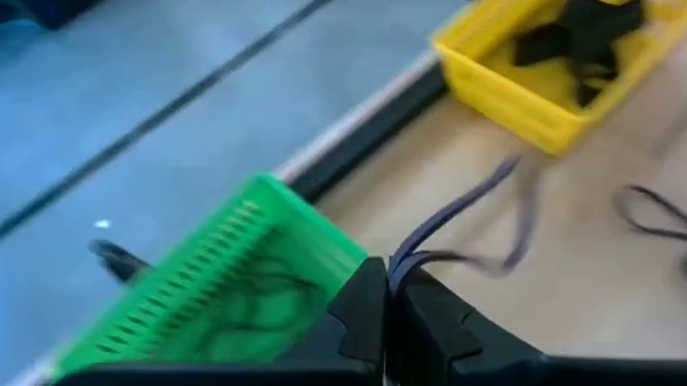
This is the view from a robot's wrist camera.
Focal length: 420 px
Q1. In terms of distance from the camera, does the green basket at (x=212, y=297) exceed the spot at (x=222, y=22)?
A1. No

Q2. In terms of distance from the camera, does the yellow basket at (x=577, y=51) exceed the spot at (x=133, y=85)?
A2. No

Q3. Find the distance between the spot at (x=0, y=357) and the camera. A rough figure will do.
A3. About 128 centimetres

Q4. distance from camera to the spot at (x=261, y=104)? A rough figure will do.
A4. About 161 centimetres

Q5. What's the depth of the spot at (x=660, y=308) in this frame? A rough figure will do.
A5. About 22 centimetres

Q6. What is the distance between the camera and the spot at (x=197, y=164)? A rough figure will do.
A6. About 152 centimetres

